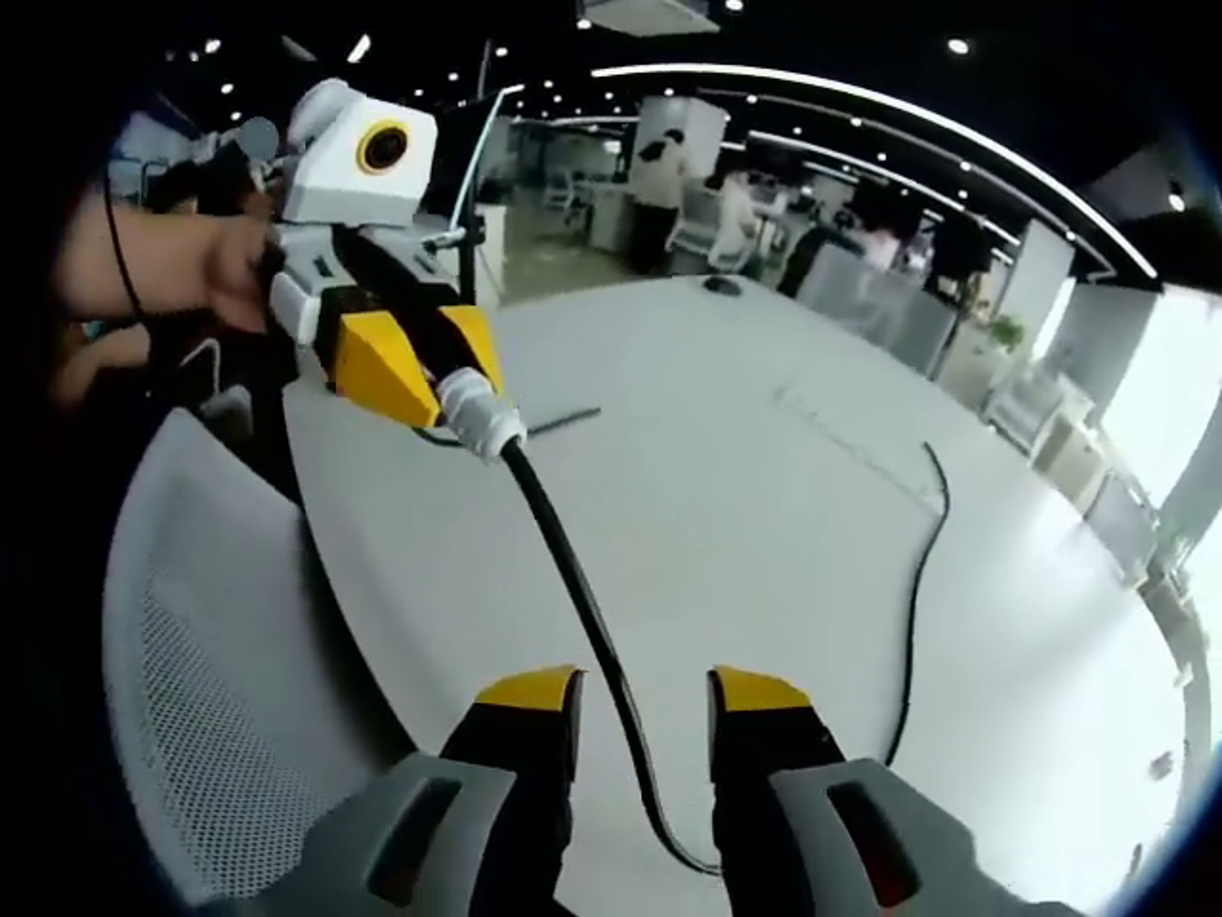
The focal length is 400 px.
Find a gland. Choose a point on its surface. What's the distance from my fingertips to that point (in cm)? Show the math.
Where the fingertips would meet: at (640, 659), depth ≈ 12.5 cm
Gland: at (480, 409), depth ≈ 11.4 cm
Ahead = object depth - fingertip depth = 11.4 - 12.5 = -1.1 cm
Right of the fingertips ≈ -4.8 cm
Down from the fingertips ≈ -8.1 cm
Straight-line distance = sqrt(ahead^2 + right^2 + down^2) = sqrt((-1.1)^2 + (-4.8)^2 + (-8.1)^2) = 9.5 cm
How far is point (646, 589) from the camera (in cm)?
30.1
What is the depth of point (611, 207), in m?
3.244
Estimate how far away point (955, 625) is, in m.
0.303
